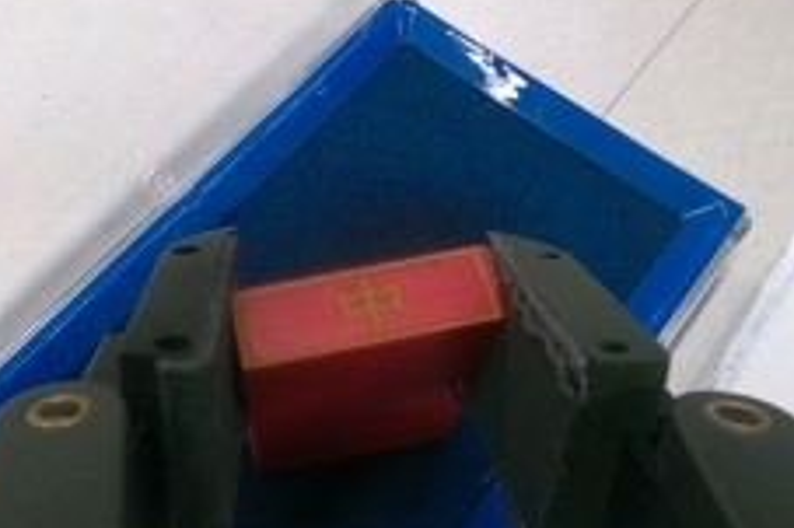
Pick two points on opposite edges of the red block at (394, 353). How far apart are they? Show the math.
Physical span ≈ 3.0 cm
Opposite edges: (243, 382), (497, 335)
Apparent span = √((497 − 243)² + (382 − 335)²) = 258 px
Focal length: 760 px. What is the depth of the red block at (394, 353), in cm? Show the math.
Depth = focal length × physical span ÷ apparent span = 760 × 3.0 ÷ 258 = 8.8 cm
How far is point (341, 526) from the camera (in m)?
0.119
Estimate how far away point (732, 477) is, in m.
0.063
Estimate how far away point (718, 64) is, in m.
0.175
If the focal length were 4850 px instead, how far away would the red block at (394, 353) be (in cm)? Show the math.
Depth = focal length × physical span ÷ apparent span = 4850 × 3.0 ÷ 258 = 56.4 cm
